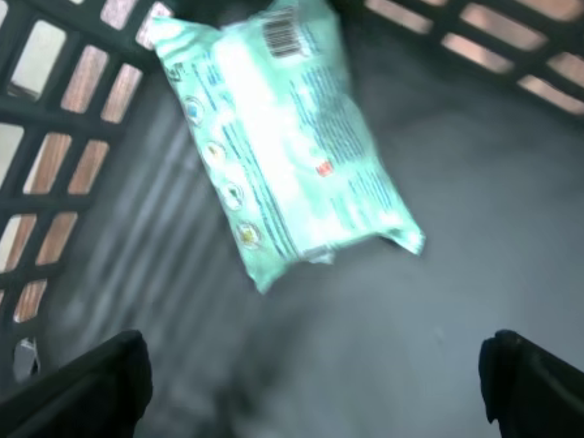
Input: Exercise: find the lateral displacement from the fingertips to the barcode.
Output: Left by 1.4 cm.
Input: How far would the fingers have to move in a straight line to touch the package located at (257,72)?
Output: About 11.0 cm.
Input: For alignment with the barcode, how much vertical motion in the tool frame does the gripper need?
Output: Up by 5.7 cm.
Input: How far ahead of the fingertips is the barcode, measured along the gripper's pointing direction?
Output: About 10.4 cm.
